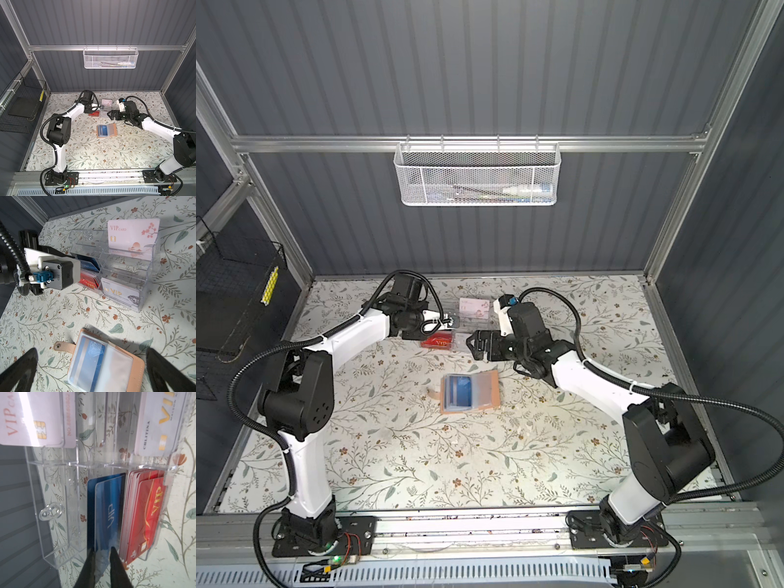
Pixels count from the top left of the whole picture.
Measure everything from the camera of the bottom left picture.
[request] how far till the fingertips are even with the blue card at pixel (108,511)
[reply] 2.1 centimetres or so.
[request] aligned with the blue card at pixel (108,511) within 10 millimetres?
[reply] no
